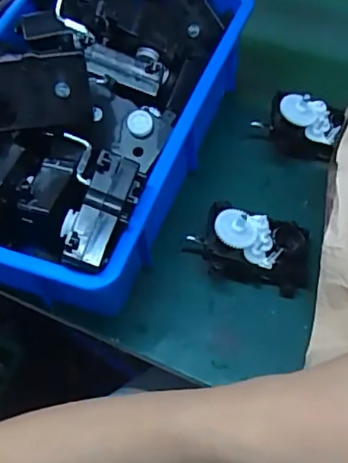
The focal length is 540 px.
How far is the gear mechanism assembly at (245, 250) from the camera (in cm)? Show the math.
Edges: (185, 236), (306, 276)
Physical size ≈ 12.2 cm
Size in the image = √((306 - 185)² + (276 - 236)²) = 127 px
Depth = focal length × physical size / size in the image = 540 × 12.2 / 127 = 51.9 cm
